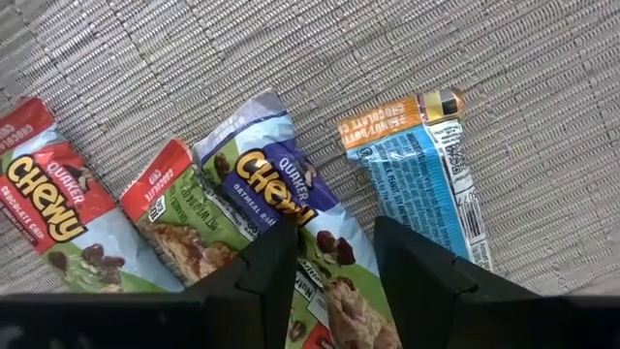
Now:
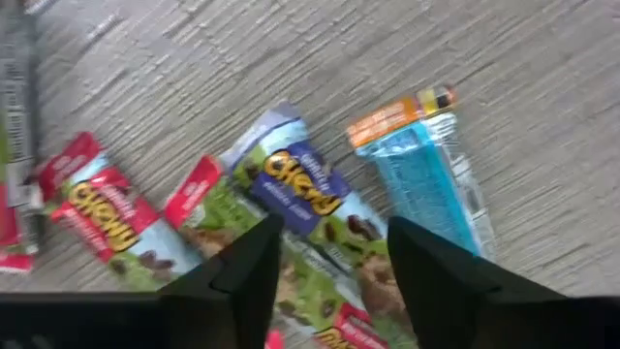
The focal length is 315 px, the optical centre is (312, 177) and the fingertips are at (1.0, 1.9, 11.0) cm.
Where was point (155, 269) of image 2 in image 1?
[101, 267]
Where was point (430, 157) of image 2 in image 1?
[430, 168]
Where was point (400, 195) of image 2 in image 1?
[392, 208]
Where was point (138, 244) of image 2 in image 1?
[83, 236]
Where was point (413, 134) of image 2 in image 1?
[413, 140]
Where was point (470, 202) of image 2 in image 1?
[470, 224]
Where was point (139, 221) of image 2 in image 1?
[90, 209]
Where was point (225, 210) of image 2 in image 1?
[190, 205]
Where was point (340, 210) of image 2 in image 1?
[312, 224]
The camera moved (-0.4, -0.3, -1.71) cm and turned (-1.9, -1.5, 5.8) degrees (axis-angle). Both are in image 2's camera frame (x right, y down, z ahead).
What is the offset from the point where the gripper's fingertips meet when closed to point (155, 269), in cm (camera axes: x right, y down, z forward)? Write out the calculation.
In image 1: (101, 267)
Lens distortion: small
With the camera's turn undone = (101, 267) rotated by (1.9, 1.5, -5.8) degrees = (124, 274)
Shift in x = 124 - 155 = -31 px
Pixels from centre = 124 - 312 = -188 px
Depth = (focal length * move right - pixels from centre * move ahead) / shift = (315 * (-0.4) - (-188) * (-1.71)) / (-31) = (-126 - 321.48) / (-31) = -447.48 / (-31) = 14.4 cm
Right of the camera ≈ -7.3 cm
Down from the camera ≈ 4.3 cm
From the fingertips = (right, down, depth) - fingertips = (-7.3, 4.3, 14.4) - (1.0, 1.9, 11.0) = (-8.3, 2.4, 3.4) cm
Between the fingers? no
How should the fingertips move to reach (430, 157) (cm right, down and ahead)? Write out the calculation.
In image 1: (430, 168)
Lens distortion: small
With the camera's turn undone = (430, 168) rotated by (1.9, 1.5, -5.8) degrees = (438, 145)
Shift in y = 145 - 157 = -12 px
Pixels from centre = 145 - 177 = -32 px
Depth = (focal length * move down - pixels from centre * move ahead) / shift = (315 * (-0.3) - (-32) * (-1.71)) / (-12) = (-94.5 - 54.72) / (-12) = -149.22 / (-12) = 12.4 cm
Right of the camera = (x - centre x) * depth / focal length = (430 - 312) * 12.4 / 315 = 4.6 cm
Down from the camera = (y - centre y) * depth / focal length = (157 - 177) * 12.4 / 315 = -0.8 cm
From the fingertips = (right, down, depth) - fingertips = (4.6, -0.8, 12.4) - (1.0, 1.9, 11.0) = (3.6, -2.7, 1.4) cm
Between the fingers? no
